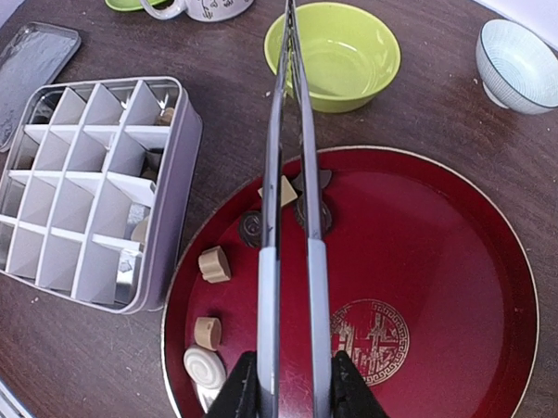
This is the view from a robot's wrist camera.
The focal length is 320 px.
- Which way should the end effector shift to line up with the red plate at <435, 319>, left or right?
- To line up with the red plate at <435, 319>, the gripper must shift right.
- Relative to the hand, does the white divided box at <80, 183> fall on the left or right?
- The white divided box at <80, 183> is positioned to the gripper's left.
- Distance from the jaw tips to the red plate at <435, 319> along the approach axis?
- The forward distance from the fingertips along the gripper's axis to the red plate at <435, 319> is 10.1 centimetres.
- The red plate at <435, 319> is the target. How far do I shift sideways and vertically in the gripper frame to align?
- The sideways and vertical offset from the gripper's axis to the red plate at <435, 319> is 11.5 centimetres to the right and 9.2 centimetres down.
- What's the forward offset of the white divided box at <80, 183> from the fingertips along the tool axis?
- Measured along the approach axis, the fingertips are short of the white divided box at <80, 183> by 13.9 centimetres.
